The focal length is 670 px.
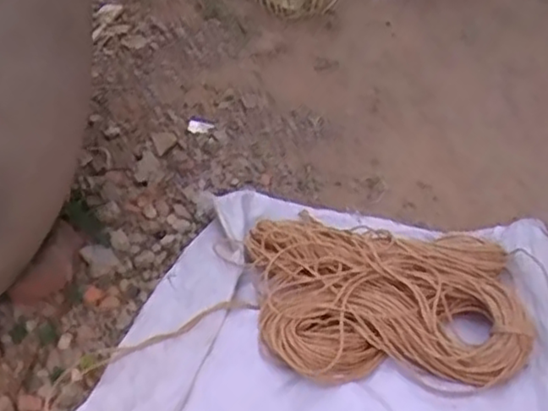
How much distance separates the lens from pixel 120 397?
1.063m

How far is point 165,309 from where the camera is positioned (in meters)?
1.169

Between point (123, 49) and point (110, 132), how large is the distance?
1.662 feet

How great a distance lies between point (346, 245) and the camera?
128.1 centimetres

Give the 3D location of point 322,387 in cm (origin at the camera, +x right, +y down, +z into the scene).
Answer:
(7.8, 29.1, 107.1)

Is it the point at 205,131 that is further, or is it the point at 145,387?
the point at 205,131

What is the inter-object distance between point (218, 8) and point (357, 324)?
1698 millimetres

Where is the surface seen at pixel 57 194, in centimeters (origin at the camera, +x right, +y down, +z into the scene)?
(-35.5, -1.7, 112.0)

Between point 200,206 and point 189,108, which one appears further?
point 189,108

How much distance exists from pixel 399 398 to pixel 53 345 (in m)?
0.592

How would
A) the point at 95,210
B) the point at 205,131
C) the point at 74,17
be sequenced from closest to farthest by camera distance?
1. the point at 74,17
2. the point at 95,210
3. the point at 205,131

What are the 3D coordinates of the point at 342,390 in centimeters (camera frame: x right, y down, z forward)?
(11.1, 29.6, 107.3)

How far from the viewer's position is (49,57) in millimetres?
926

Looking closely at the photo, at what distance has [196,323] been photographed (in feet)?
3.962

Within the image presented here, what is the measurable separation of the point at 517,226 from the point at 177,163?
0.781 meters

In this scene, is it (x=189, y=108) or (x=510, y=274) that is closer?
(x=510, y=274)

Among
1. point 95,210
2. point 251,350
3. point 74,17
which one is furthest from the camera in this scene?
point 95,210

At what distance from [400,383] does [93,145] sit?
98.8 cm

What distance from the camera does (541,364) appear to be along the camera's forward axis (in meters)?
1.088

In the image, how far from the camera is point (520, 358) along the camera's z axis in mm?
1082

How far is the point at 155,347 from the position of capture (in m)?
1.166

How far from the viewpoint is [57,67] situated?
3.158 feet

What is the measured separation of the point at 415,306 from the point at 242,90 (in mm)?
1002
